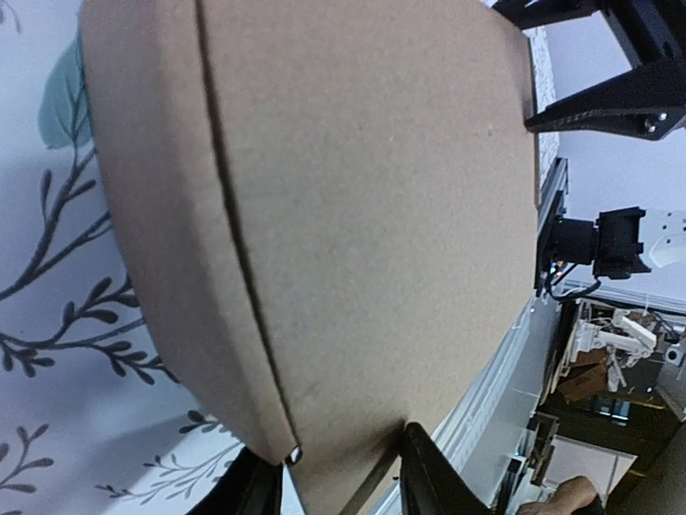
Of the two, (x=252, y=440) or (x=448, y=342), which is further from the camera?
(x=448, y=342)

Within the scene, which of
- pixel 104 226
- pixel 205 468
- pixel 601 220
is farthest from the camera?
pixel 601 220

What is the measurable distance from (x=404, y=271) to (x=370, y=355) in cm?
1.9

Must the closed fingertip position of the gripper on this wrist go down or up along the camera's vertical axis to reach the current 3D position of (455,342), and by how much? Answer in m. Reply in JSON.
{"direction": "up", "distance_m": 0.025}

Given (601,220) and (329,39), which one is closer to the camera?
(329,39)

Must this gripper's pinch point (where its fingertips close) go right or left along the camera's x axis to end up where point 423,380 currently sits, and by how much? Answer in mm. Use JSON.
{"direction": "right", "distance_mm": 22}

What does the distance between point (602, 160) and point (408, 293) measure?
2.204 feet

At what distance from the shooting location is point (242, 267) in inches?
1.82

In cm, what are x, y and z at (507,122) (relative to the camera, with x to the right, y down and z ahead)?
(6.4, -4.9, 12.3)

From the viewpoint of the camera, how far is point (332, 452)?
6.7 centimetres

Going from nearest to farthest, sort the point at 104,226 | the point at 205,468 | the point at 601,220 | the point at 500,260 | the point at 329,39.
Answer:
the point at 329,39 → the point at 104,226 → the point at 205,468 → the point at 500,260 → the point at 601,220

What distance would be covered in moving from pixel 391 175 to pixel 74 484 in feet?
0.37

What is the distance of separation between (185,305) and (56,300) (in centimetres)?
4.3

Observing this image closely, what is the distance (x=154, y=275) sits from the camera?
6.0 cm

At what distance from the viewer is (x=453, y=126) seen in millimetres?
87

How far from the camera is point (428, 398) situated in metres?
0.10

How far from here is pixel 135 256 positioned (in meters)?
0.07

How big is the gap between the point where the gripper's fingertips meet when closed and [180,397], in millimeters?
48

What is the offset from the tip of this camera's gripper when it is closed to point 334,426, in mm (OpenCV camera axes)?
(-1, -19, -27)

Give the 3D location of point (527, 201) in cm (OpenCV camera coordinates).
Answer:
(9.0, -2.4, 15.8)

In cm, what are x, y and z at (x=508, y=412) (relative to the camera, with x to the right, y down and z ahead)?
(23.8, 22.7, 44.6)

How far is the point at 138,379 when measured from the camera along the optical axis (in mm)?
83

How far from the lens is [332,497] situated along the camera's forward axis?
71mm

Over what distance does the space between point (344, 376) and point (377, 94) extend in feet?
0.17

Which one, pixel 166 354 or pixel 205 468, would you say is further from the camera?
pixel 205 468

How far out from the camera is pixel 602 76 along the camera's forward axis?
44.3 centimetres

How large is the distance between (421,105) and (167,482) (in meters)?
0.13
